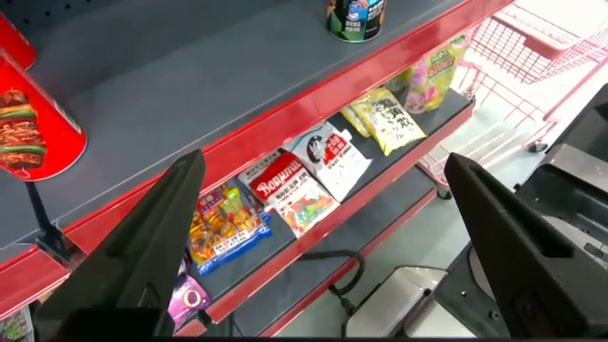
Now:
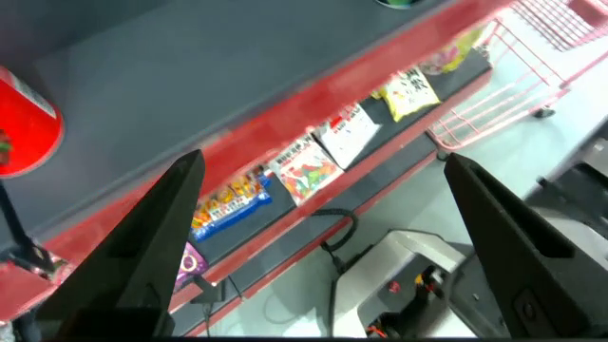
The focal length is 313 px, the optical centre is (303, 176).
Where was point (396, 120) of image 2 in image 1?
[386, 154]
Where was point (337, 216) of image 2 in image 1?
[344, 257]
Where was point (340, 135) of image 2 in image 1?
[334, 170]
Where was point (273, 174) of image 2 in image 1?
[273, 209]
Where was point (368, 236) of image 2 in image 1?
[376, 276]
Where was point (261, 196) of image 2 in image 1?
[262, 229]
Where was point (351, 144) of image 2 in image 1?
[345, 179]
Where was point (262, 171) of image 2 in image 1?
[263, 207]
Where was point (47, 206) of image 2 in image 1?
[69, 201]
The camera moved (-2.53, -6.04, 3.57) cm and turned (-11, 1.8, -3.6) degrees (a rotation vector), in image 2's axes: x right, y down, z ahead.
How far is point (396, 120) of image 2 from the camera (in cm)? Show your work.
In image 1: (386, 154)
Lens distortion: small
Corrected for the turn = (386, 154) rotated by (11, -1.8, 3.6) degrees = (381, 98)
Shift in y = 98 - 120 = -22 px
Pixels from centre = 98 - 176 = -78 px
Depth = (focal length * move down - pixels from centre * move ahead) / shift = (313 * (-6.04) - (-78) * 3.57) / (-22) = (-1890.52 - (-278.46)) / (-22) = -1612.06 / (-22) = 73.3 cm
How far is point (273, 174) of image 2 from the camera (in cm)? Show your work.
In image 1: (273, 209)
Lens distortion: small
Corrected for the turn = (273, 209) rotated by (11, -1.8, 3.6) degrees = (263, 146)
Shift in y = 146 - 174 = -28 px
Pixels from centre = 146 - 176 = -30 px
Depth = (focal length * move down - pixels from centre * move ahead) / shift = (313 * (-6.04) - (-30) * 3.57) / (-28) = (-1890.52 - (-107.1)) / (-28) = -1783.42 / (-28) = 63.7 cm
